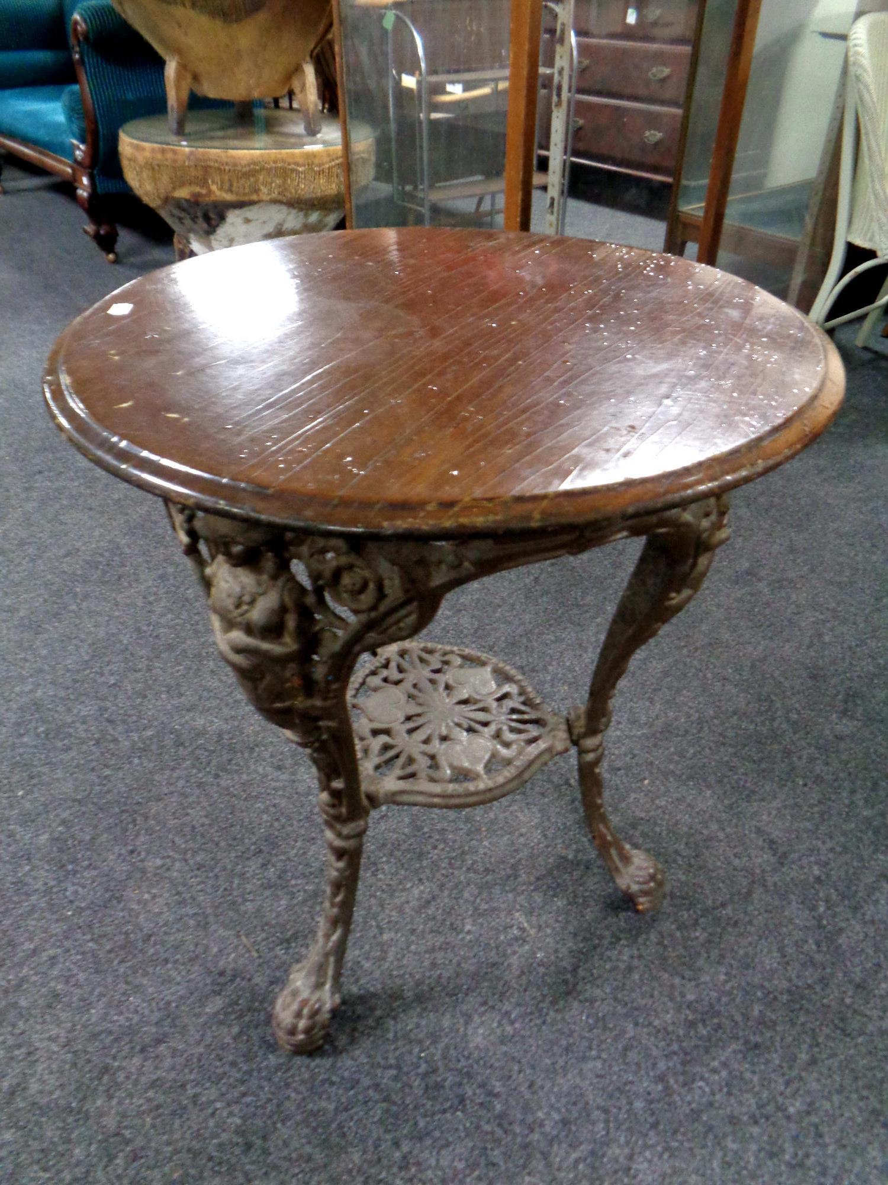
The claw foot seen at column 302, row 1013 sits 99 cm from the camera.
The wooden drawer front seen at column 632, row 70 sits 258 cm from the camera.
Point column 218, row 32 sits 202 cm from the camera.
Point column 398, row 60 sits 168 cm from the camera.
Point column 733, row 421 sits 75 cm from the camera.
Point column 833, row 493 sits 180 cm from the camera.
